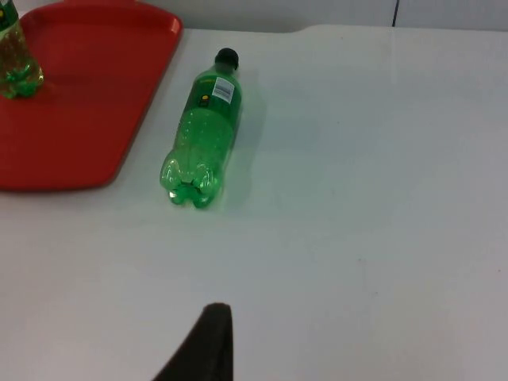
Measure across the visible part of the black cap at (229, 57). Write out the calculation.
Actual size ≈ 2.7 cm
Edge pixels: (218, 54), (238, 60)
Apparent size = √((238 - 218)² + (60 - 54)²) = 21 px
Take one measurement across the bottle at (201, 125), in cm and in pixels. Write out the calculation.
Actual size ≈ 6.2 cm
Edge pixels: (180, 120), (234, 134)
Apparent size = √((234 - 180)² + (134 - 120)²) = 56 px
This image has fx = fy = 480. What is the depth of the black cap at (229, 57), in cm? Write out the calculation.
Depth = focal length · actual size / apparent size = 480 · 2.7 / 21 = 61.7 cm
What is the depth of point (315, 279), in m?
0.449
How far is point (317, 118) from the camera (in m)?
0.595
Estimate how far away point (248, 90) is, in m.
0.637
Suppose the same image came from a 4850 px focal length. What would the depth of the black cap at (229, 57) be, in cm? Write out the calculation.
Depth = focal length · actual size / apparent size = 4850 · 2.7 / 21 = 623.6 cm
